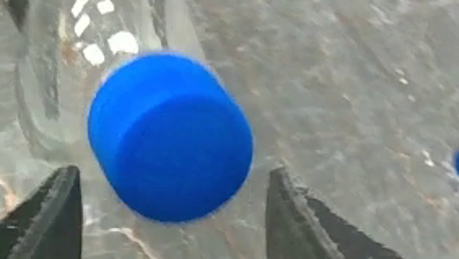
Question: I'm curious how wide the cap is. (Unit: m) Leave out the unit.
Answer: 0.028

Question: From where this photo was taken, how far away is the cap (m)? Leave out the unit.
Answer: 0.133

